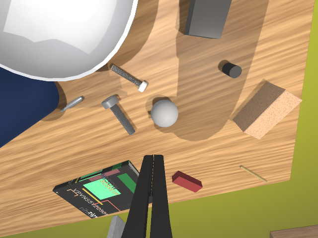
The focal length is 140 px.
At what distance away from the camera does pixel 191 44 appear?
176 mm

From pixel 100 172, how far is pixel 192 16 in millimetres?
299

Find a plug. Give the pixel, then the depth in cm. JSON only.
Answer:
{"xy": [72, 103], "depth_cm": 21.1}

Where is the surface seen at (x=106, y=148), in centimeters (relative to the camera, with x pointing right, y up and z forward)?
(-10.0, -5.6, 26.6)

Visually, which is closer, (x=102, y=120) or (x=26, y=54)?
(x=26, y=54)

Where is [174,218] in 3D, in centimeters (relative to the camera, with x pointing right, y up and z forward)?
(18.7, -118.8, 167.6)

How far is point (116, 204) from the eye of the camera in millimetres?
342

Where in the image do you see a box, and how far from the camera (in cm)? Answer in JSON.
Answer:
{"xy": [265, 110], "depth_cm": 18.2}

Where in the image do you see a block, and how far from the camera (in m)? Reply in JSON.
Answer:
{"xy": [206, 18], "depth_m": 0.136}

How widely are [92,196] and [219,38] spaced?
386mm

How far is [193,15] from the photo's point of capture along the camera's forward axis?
0.441ft

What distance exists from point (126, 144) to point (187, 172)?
0.468 ft

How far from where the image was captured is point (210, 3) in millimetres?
130

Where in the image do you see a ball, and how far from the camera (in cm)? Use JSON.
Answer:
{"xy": [164, 113], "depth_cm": 18.4}

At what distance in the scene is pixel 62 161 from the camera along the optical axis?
11.21 inches

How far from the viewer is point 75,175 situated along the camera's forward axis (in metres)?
0.306

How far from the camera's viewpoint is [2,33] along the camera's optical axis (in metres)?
0.139

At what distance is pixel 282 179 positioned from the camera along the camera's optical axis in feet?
1.006

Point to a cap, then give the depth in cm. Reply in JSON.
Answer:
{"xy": [231, 70], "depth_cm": 16.8}

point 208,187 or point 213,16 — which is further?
point 208,187

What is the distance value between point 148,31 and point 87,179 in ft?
0.972

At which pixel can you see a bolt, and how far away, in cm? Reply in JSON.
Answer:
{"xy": [118, 113], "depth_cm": 20.9}

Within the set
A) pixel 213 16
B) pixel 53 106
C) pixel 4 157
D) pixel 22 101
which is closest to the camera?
pixel 213 16
